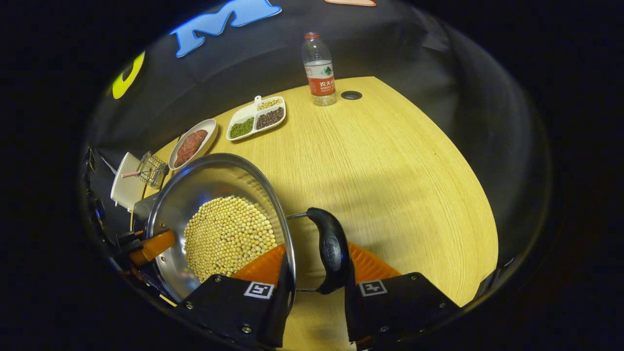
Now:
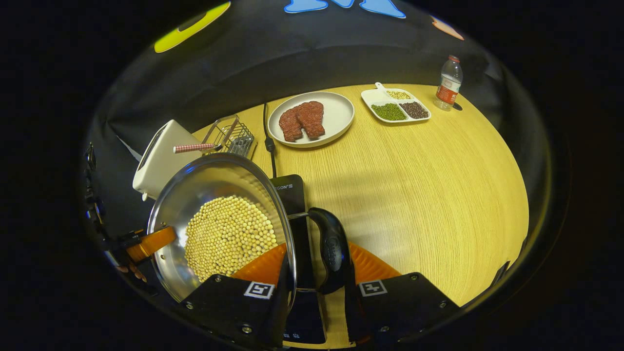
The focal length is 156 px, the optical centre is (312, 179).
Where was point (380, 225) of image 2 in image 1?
hidden
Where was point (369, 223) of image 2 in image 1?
hidden
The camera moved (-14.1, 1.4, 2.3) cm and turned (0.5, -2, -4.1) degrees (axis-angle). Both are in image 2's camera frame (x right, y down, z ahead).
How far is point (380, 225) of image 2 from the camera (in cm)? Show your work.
Match in image 1: hidden, so can't triangulate
Estimated depth ≈ 18.8 cm
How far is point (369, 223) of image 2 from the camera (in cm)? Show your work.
Match in image 1: hidden, so can't triangulate
Estimated depth ≈ 19.3 cm
